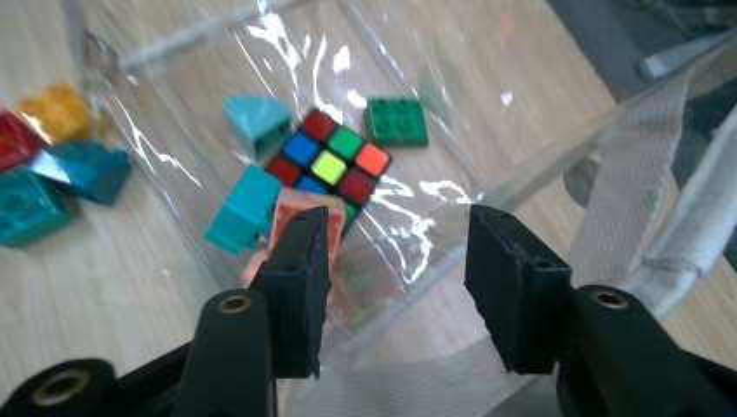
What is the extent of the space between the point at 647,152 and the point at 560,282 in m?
0.085

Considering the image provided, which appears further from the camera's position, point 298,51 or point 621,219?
point 298,51

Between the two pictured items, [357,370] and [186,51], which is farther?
[186,51]

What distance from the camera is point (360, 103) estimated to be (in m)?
0.290

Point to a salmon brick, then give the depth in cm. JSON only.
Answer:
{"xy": [294, 198], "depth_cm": 18.3}

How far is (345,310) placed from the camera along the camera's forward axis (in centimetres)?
24.3

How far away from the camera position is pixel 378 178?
21.1 centimetres

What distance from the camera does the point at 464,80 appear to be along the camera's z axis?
32.1 cm

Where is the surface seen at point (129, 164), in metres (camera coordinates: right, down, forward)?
(-0.147, -0.027, 0.232)

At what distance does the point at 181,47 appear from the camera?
266 mm

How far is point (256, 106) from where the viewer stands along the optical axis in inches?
9.22

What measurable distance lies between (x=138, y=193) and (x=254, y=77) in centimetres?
11.3

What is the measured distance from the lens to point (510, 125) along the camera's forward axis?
1.046 ft

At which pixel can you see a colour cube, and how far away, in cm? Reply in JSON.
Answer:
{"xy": [331, 162], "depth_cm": 20.8}

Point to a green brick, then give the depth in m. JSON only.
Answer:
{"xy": [397, 120], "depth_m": 0.271}

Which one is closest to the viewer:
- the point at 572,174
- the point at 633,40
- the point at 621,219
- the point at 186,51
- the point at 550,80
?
the point at 621,219

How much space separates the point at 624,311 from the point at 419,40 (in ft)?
0.999

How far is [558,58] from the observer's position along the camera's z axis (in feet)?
1.170

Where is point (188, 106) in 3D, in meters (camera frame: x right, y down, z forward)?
(-0.122, -0.069, 0.257)

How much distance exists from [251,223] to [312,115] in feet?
0.244
